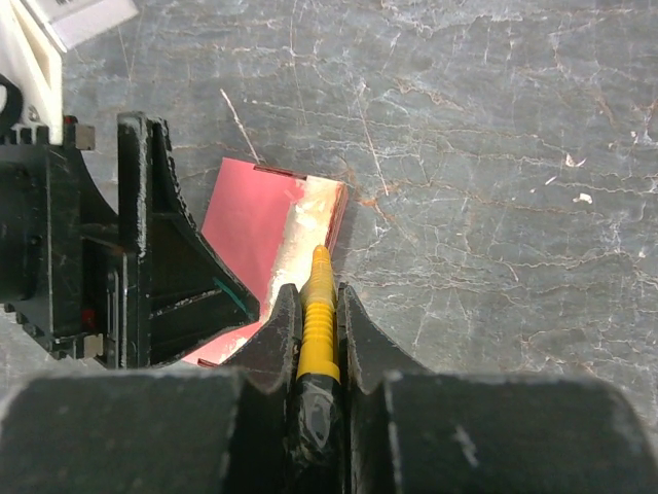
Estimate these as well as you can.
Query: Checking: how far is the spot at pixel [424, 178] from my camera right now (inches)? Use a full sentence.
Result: The spot at pixel [424, 178] appears at a camera distance of 10.3 inches.
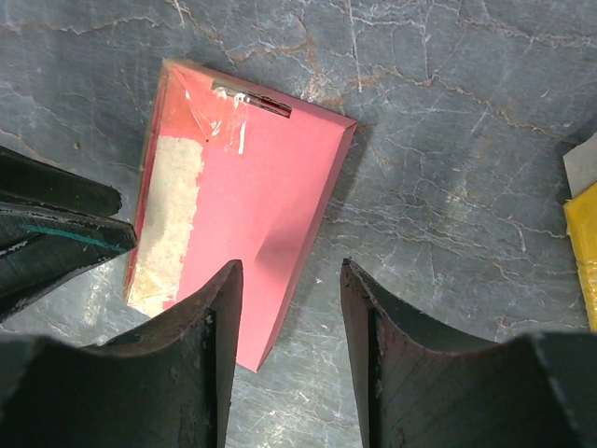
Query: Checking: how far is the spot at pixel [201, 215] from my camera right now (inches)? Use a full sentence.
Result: The spot at pixel [201, 215] appears at a camera distance of 6.5 inches.
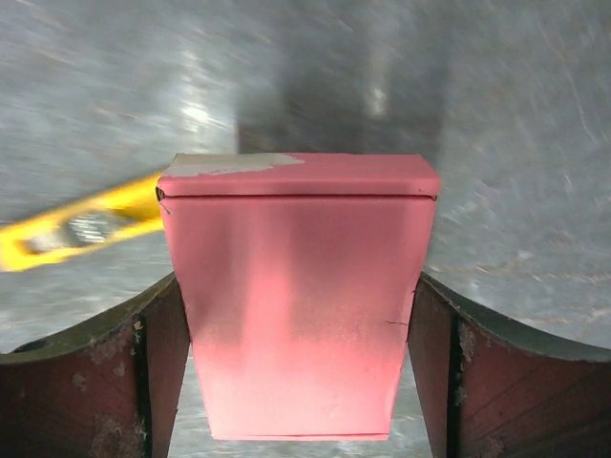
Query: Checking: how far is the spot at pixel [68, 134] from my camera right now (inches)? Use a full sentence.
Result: The spot at pixel [68, 134] appears at a camera distance of 6.3 inches.
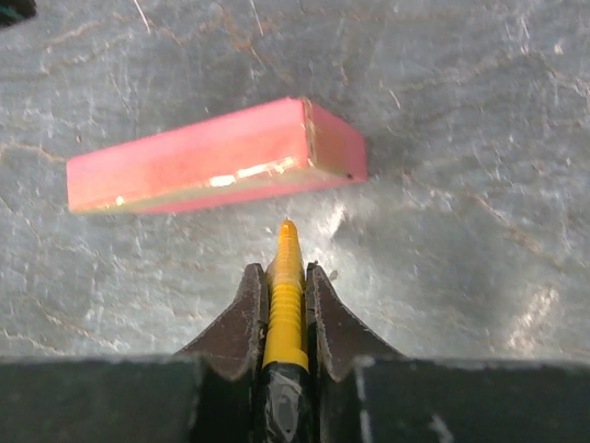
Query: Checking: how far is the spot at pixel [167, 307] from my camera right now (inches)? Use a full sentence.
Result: The spot at pixel [167, 307] appears at a camera distance of 11.1 inches.
